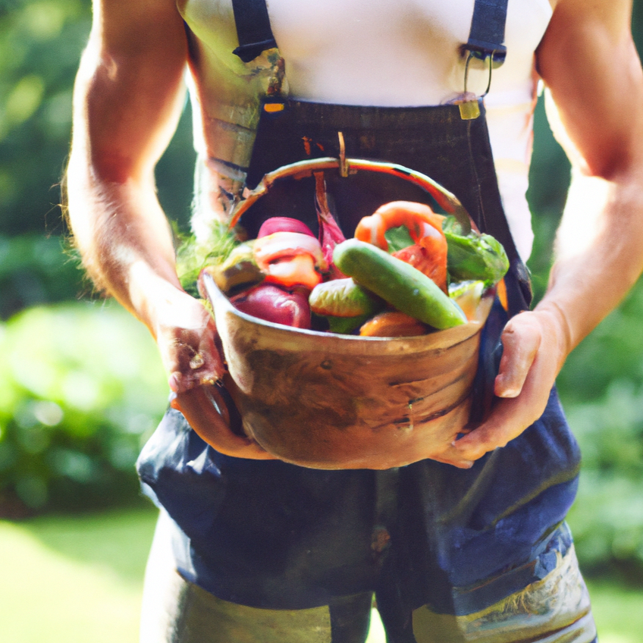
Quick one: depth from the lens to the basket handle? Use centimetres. 135 centimeters from the camera.
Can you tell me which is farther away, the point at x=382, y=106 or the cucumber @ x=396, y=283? the point at x=382, y=106
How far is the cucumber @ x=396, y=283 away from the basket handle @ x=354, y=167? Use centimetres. I get 20 centimeters.
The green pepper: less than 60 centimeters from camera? nope
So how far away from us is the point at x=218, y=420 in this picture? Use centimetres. 134 centimeters from the camera.
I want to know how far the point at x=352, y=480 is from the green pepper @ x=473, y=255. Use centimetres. 32 centimeters
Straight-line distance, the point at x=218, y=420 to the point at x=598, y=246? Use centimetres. It's about 50 centimeters.
